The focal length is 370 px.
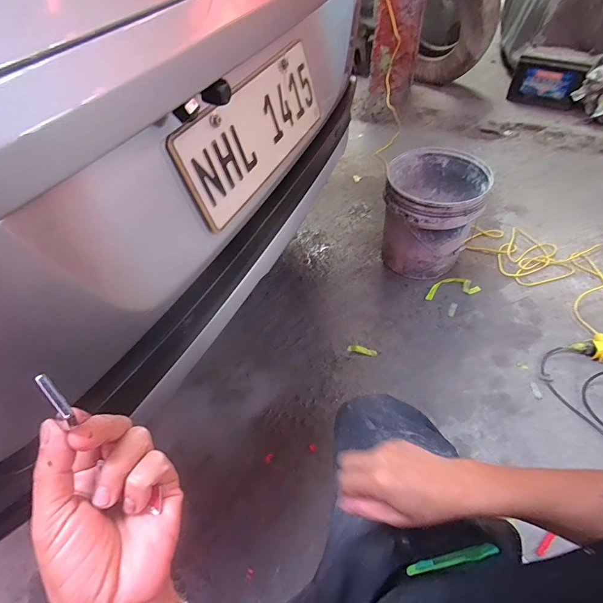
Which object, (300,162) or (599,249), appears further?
(599,249)

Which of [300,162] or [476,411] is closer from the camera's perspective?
[300,162]

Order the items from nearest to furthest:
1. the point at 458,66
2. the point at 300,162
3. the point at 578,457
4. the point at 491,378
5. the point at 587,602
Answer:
the point at 587,602, the point at 300,162, the point at 578,457, the point at 491,378, the point at 458,66

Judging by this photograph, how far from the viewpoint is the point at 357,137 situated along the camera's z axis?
1778 millimetres

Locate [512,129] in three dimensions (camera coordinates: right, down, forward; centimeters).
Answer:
(100.1, -81.7, 177.6)

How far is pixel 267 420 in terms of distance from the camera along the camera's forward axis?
3.167 feet

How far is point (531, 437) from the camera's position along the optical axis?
873 millimetres

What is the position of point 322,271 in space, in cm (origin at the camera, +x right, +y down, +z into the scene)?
(7.2, -10.6, 129.2)

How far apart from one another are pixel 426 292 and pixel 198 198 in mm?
918

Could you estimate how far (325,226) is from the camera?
4.729 feet

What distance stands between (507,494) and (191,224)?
0.477m

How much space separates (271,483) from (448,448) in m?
0.477

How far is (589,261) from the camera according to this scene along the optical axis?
1.238m

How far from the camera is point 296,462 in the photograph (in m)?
0.899

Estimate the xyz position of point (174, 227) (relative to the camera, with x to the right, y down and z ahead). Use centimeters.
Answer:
(-17.1, -9.9, 49.1)

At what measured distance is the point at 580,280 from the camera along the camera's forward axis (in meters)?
1.203

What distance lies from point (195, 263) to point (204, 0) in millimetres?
794

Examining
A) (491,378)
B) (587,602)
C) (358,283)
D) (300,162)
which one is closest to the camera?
(587,602)

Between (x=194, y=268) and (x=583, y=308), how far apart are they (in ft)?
3.756

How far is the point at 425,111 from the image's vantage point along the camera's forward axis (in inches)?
72.25

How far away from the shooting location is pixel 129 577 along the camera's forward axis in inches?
8.56

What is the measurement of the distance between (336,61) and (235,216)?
1.515ft

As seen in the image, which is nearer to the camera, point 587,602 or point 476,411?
point 587,602
